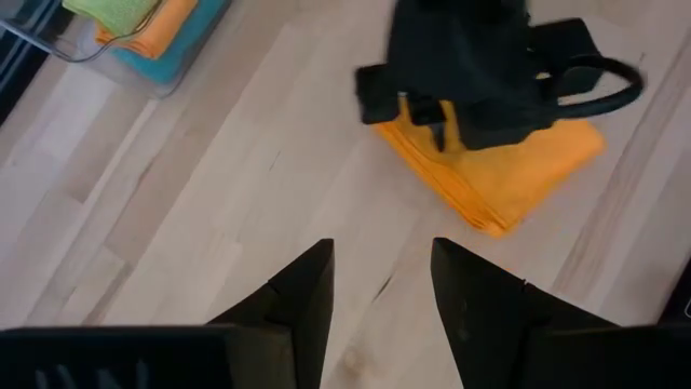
<question>Camera-to-spot at pixel 297,307 range, in centimetres? Round it.</question>
<answer>The depth is 7 cm.</answer>
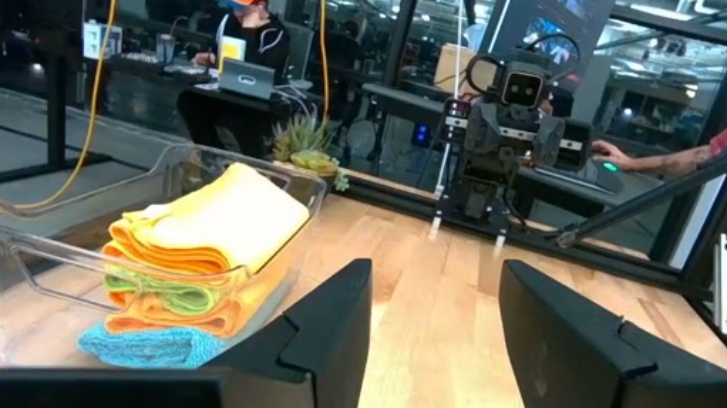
<question>Camera-to-spot at pixel 43,186 range, in centimetres? Round it.</question>
<answer>The depth is 243 cm.</answer>
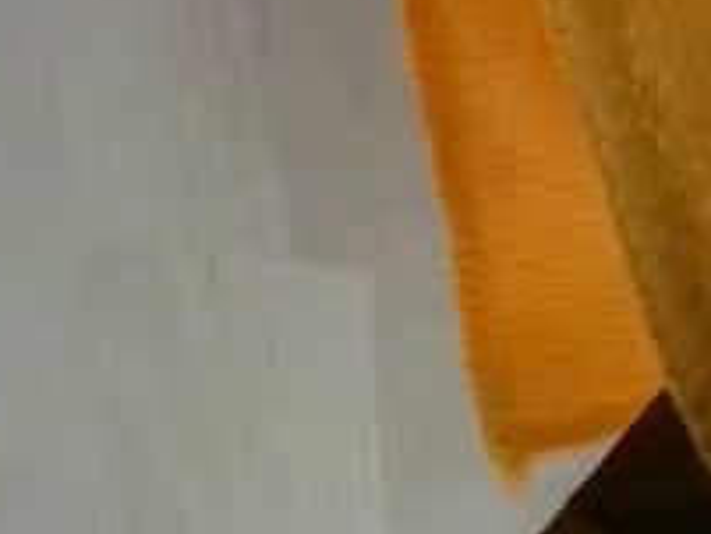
<question>Camera-to-spot at pixel 528,217 range, in centimetres? Round it.</question>
<answer>The depth is 16 cm.</answer>
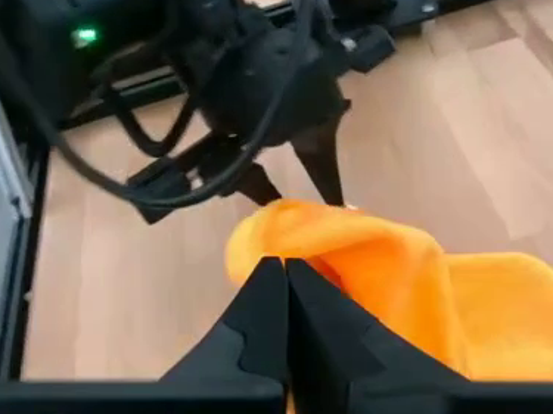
<question>Camera-to-spot at pixel 525,342 range, in centimetres? Round it.</question>
<answer>The depth is 29 cm.</answer>
